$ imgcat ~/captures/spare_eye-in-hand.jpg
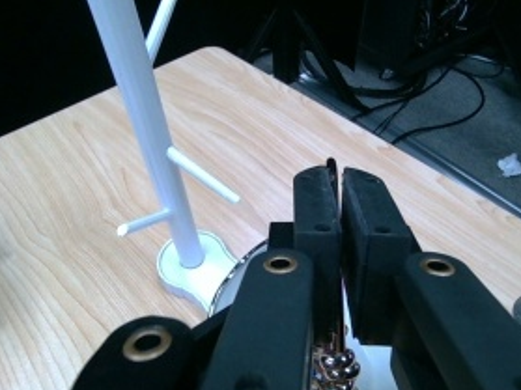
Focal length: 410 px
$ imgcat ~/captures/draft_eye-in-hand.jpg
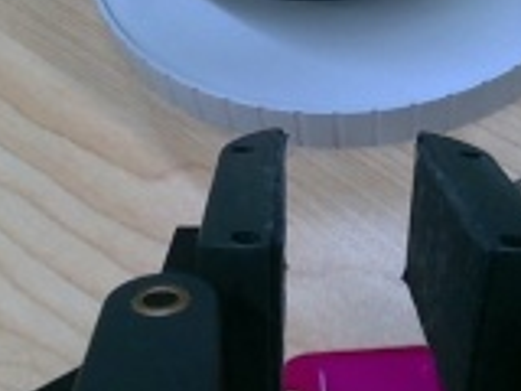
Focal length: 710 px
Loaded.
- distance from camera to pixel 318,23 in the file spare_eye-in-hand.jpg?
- That's 153.7 centimetres.
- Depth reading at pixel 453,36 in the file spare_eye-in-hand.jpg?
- Maybe 158.9 centimetres.
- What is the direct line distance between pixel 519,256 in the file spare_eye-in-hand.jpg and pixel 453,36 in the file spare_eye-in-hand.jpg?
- About 154.9 centimetres apart.
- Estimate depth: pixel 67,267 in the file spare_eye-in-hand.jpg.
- Approximately 37.6 centimetres.
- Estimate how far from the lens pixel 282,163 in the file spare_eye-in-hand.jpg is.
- Looks like 44.1 centimetres.
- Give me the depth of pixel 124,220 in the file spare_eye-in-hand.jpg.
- Roughly 40.5 centimetres.
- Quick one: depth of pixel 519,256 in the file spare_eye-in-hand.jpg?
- 33.5 centimetres or so.
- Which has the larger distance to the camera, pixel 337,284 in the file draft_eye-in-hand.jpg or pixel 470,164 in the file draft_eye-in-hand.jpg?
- Farther: pixel 337,284 in the file draft_eye-in-hand.jpg
